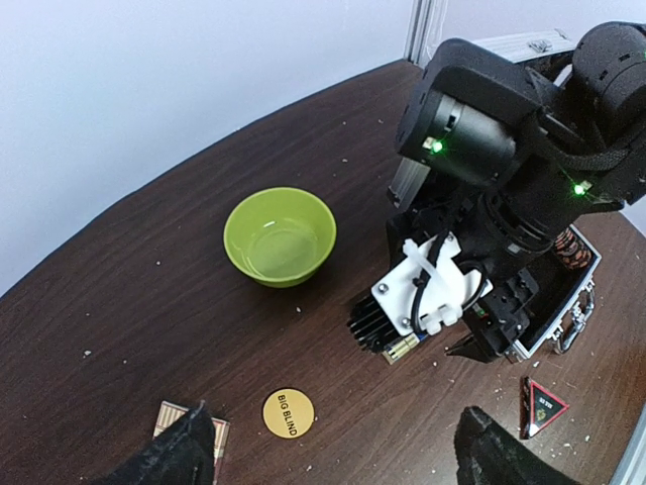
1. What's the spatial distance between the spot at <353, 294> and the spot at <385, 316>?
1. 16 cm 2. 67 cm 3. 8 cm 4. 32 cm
1
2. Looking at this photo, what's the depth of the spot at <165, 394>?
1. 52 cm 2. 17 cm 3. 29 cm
3
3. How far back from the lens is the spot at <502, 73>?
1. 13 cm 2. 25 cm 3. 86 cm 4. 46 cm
1
